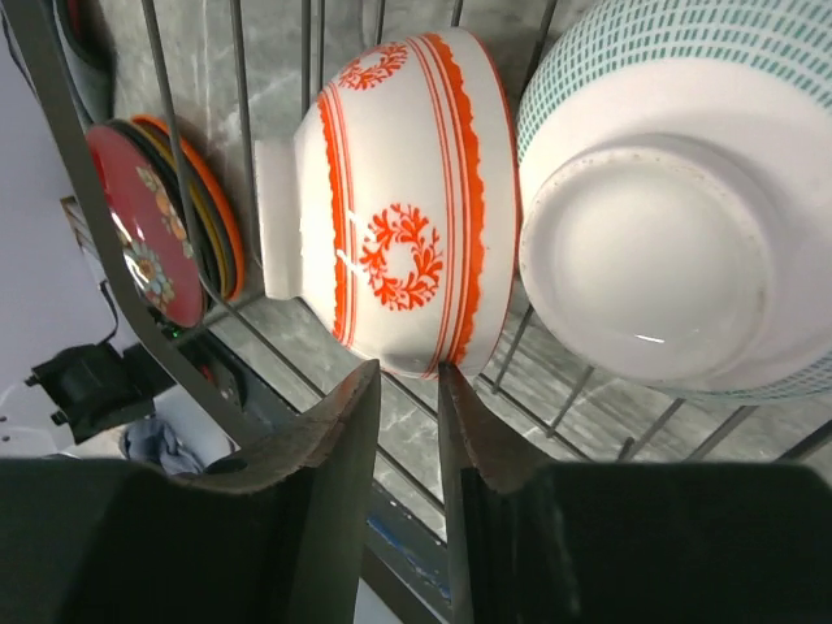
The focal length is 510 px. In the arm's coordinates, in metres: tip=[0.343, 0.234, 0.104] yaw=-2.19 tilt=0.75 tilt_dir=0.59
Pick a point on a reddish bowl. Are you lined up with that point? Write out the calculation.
Reddish bowl: pixel (390, 222)
Going straight down, the gripper lands at: (410, 370)
Offset right in the image ≈ -0.008 m
Offset up in the image ≈ 0.045 m
Image right, in the arm's axes = (cos(yaw), sin(yaw)) = (cos(-2.19), sin(-2.19)) = (-0.580, -0.814)
Image up, in the arm's axes = (-sin(yaw), cos(yaw)) = (0.814, -0.580)
Move = offset right * image right + offset up * image up = -0.008 * (-0.580, -0.814) + 0.045 * (0.814, -0.580) = (0.041, -0.020) m
Target = tip + move = (0.343, 0.234) + (0.041, -0.020) = (0.384, 0.214) m
Length of the move = sqrt(0.041^2 + (-0.020)^2) = 0.046 m
Lined up (within 0.02 m)? 0.046 >= 0.02, so no
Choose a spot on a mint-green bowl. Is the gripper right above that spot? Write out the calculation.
Mint-green bowl: pixel (675, 195)
Going straight down, the gripper lands at: (410, 370)
Offset right in the image ≈ 0.055 m
Offset up in the image ≈ 0.067 m
Image right, in the arm's axes = (cos(yaw), sin(yaw)) = (cos(-2.19), sin(-2.19)) = (-0.580, -0.814)
Image up, in the arm's axes = (-sin(yaw), cos(yaw)) = (0.814, -0.580)
Move = offset right * image right + offset up * image up = 0.055 * (-0.580, -0.814) + 0.067 * (0.814, -0.580) = (0.023, -0.084) m
Target = tip + move = (0.343, 0.234) + (0.023, -0.084) = (0.366, 0.150) m
Length of the move = sqrt(0.023^2 + (-0.084)^2) = 0.087 m
Lined up (within 0.02 m)? 0.087 >= 0.02, so no
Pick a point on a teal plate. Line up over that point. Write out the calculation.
Teal plate: pixel (220, 222)
Going straight down, the gripper lands at: (410, 370)
Offset right in the image ≈ -0.235 m
Offset up in the image ≈ -0.052 m, ignoring height (the point only appears above the landing spot because of the viewpoint)
Image right, in the arm's axes = (cos(yaw), sin(yaw)) = (cos(-2.19), sin(-2.19)) = (-0.580, -0.814)
Image up, in the arm's axes = (-sin(yaw), cos(yaw)) = (0.814, -0.580)
Move = offset right * image right + offset up * image up = -0.235 * (-0.580, -0.814) + (-0.052) * (0.814, -0.580) = (0.094, 0.221) m
Target = tip + move = (0.343, 0.234) + (0.094, 0.221) = (0.437, 0.455) m
Length of the move = sqrt(0.094^2 + 0.221^2) = 0.240 m
Lined up to begin with (within 0.02 m)? 0.240 >= 0.02, so no
